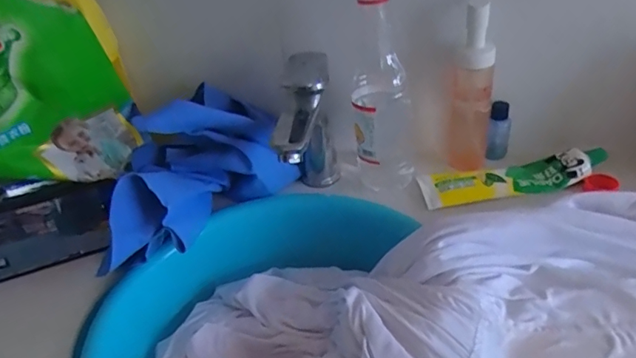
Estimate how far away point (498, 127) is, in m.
0.577
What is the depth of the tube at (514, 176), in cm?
55.2
